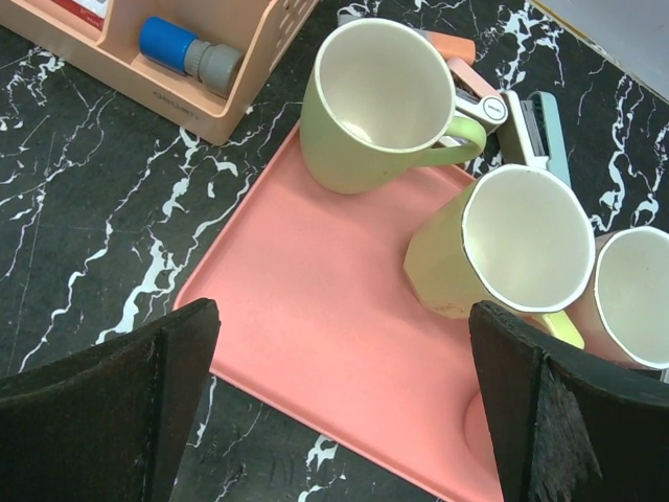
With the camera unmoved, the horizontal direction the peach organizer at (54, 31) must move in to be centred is right.
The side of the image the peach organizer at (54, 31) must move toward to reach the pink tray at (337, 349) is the right.
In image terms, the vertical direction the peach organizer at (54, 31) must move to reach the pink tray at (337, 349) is down.
